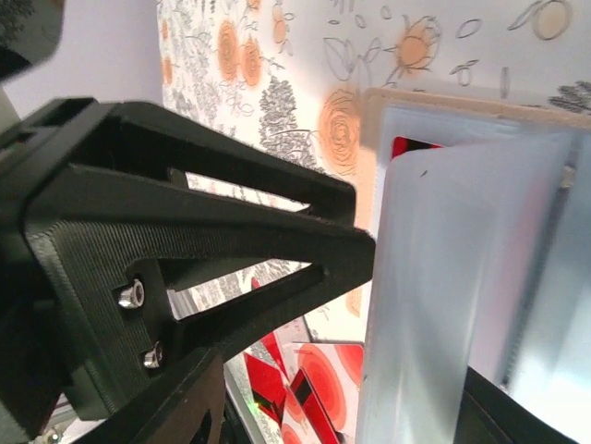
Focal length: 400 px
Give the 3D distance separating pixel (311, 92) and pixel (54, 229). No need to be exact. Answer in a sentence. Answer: A straight line from pixel (311, 92) to pixel (54, 229) would be 153 millimeters long.
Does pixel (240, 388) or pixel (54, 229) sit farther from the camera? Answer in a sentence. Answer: In this photo, of pixel (240, 388) and pixel (54, 229), the more distant one is pixel (240, 388).
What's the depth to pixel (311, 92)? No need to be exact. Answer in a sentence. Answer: Seen from the camera, pixel (311, 92) lies at a depth of 202 millimeters.
